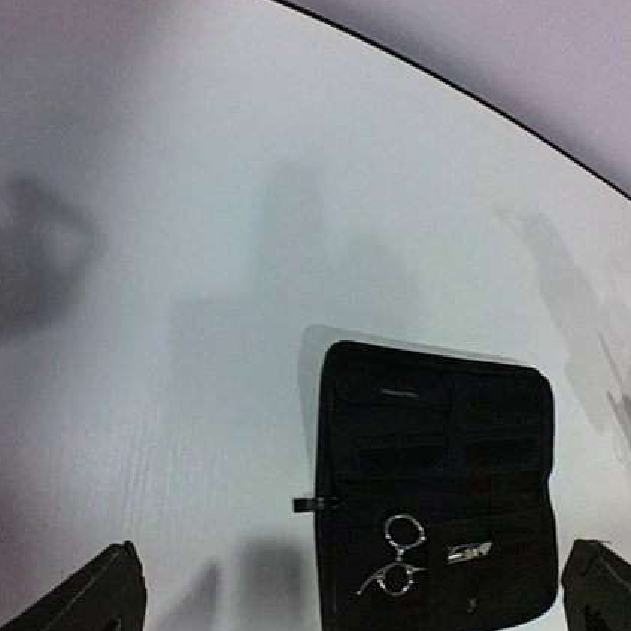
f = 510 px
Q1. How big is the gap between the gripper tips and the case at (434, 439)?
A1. 276 mm.

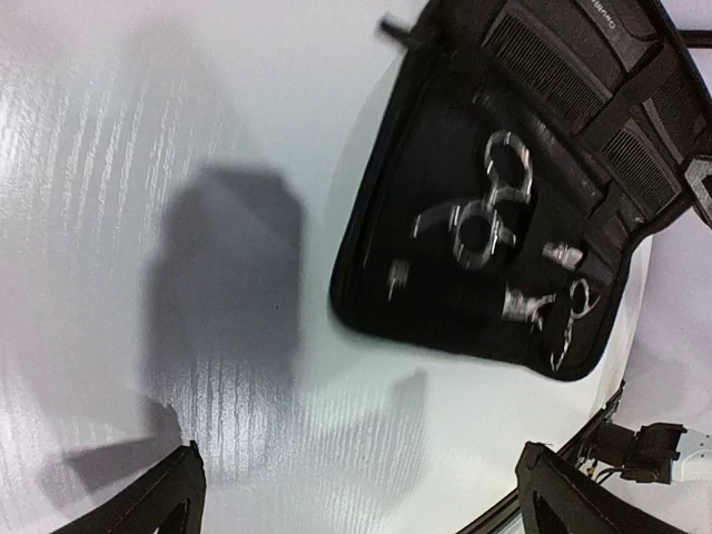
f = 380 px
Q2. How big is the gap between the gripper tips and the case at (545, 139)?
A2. 165 mm.

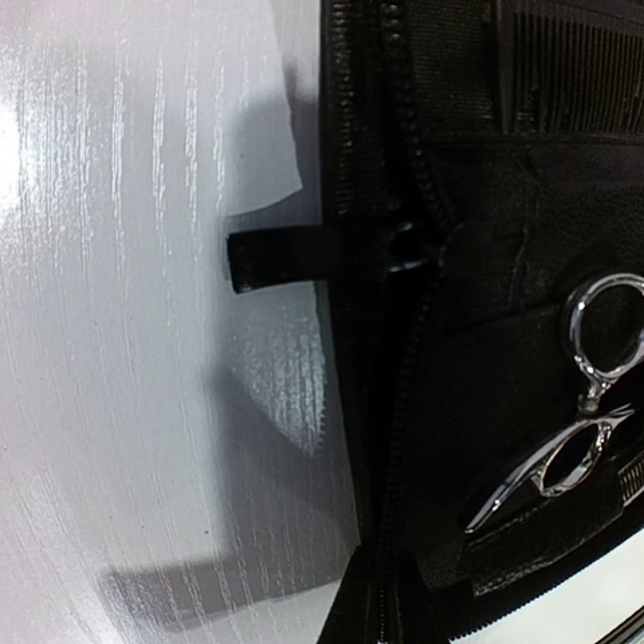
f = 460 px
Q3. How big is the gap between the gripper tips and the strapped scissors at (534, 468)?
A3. 41 mm.

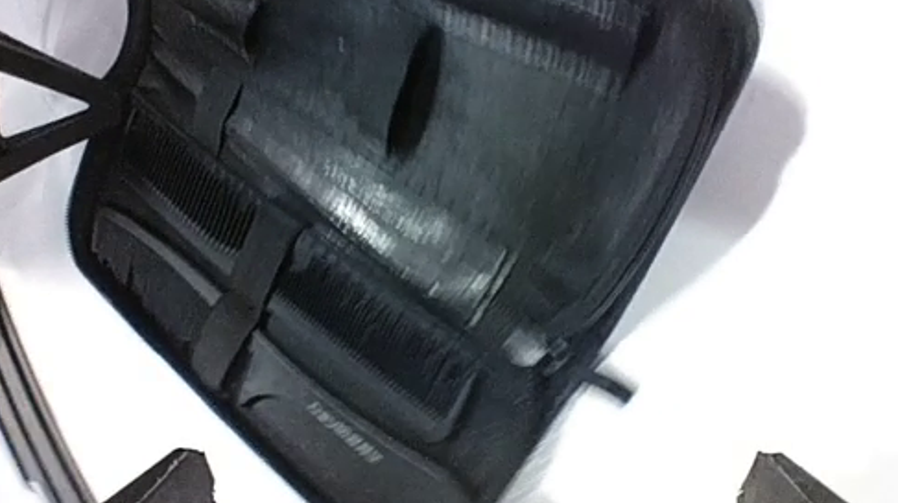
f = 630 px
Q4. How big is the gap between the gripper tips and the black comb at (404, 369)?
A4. 91 mm.

